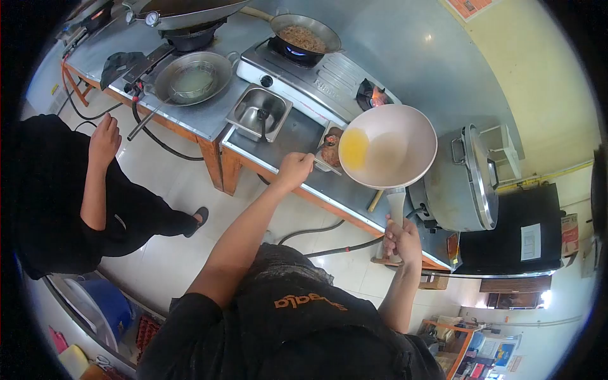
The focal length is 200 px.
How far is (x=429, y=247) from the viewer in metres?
0.92

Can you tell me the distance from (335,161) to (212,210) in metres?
1.08

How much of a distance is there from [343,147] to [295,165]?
0.26 metres

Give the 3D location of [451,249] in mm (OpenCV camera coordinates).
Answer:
(960, 384, 1015)

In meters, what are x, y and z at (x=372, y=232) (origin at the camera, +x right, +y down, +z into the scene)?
(0.285, 0.180, 0.840)

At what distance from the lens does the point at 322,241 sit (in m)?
1.67

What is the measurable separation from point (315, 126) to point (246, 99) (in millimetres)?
281

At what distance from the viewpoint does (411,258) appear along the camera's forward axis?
13.82 inches

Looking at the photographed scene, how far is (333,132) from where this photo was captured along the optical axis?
2.150 feet

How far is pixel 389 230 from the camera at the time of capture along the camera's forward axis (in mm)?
406

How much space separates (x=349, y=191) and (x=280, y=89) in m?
0.47

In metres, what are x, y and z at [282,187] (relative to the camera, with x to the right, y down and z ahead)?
(-0.056, -0.011, 0.407)

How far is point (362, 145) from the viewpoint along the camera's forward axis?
0.63 metres

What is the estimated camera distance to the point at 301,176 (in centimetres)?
43.2

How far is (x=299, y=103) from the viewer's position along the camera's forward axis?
65.6 centimetres

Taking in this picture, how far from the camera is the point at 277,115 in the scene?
65.3 cm
